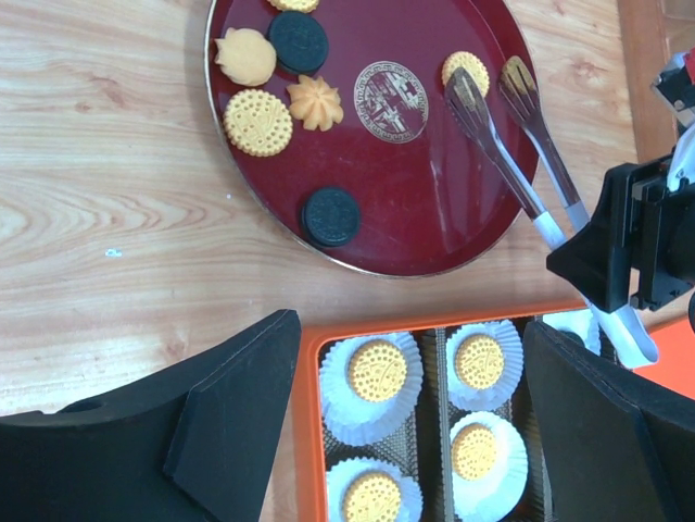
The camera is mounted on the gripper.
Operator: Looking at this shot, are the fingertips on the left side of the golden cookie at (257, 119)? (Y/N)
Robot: N
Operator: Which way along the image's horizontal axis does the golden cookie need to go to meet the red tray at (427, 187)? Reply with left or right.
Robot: right
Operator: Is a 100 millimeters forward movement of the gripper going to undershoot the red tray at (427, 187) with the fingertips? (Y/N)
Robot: Y
